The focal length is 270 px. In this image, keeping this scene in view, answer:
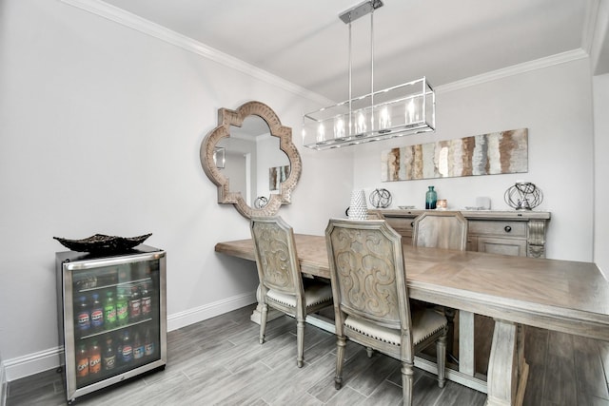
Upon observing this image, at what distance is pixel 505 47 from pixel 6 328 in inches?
182

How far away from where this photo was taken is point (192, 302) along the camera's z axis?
2578 mm

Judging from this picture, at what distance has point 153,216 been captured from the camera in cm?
232

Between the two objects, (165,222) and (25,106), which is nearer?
(25,106)

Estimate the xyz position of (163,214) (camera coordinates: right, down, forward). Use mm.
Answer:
(-1222, 99, 2377)

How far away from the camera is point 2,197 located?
1.71m

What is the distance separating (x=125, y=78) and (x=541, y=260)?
3.21 m

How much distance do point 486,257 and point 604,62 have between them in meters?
1.96

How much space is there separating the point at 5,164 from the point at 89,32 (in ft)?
3.61

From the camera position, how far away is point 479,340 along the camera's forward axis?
2135 mm

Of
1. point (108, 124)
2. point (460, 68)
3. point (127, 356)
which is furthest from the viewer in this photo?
point (460, 68)

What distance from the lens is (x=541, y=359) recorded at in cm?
189

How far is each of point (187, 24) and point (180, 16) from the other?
0.32ft

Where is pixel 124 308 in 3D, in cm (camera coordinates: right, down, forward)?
(-114, 67, 173)

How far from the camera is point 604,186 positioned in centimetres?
235

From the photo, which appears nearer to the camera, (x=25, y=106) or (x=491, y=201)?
(x=25, y=106)

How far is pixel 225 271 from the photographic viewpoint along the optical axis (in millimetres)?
2824

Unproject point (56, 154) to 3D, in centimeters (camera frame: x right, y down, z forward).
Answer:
(-170, -33, 189)

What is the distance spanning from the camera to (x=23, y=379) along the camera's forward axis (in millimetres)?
1728

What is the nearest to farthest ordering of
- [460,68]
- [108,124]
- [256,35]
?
[108,124], [256,35], [460,68]

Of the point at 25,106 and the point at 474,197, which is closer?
the point at 25,106

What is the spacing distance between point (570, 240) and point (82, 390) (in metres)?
4.20

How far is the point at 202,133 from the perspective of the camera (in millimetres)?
2652
